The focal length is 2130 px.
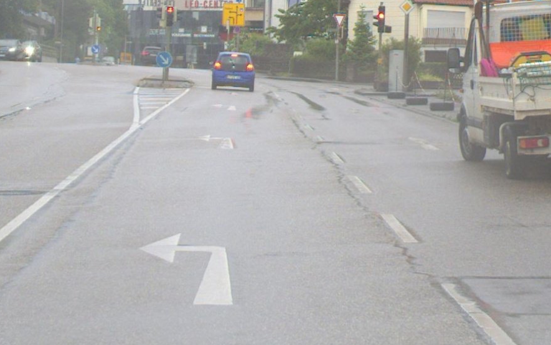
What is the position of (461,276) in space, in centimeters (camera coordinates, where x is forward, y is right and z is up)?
(1478, 129, -71)

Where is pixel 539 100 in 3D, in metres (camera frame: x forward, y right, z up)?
(24.15, 2.99, 0.81)

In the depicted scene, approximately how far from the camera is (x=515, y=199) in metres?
22.3

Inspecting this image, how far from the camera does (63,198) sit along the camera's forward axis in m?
21.4

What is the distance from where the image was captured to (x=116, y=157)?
95.0 ft

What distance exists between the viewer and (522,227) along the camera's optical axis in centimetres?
1891

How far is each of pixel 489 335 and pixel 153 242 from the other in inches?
215

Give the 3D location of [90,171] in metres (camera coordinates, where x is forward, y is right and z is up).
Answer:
(26.09, -2.26, 0.02)

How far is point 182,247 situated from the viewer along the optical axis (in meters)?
16.7

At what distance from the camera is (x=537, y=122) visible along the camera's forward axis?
25995 millimetres

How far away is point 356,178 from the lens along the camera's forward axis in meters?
25.5

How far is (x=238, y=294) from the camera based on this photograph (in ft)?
45.1

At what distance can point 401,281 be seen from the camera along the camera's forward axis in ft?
47.4

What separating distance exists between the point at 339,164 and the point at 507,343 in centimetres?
1682
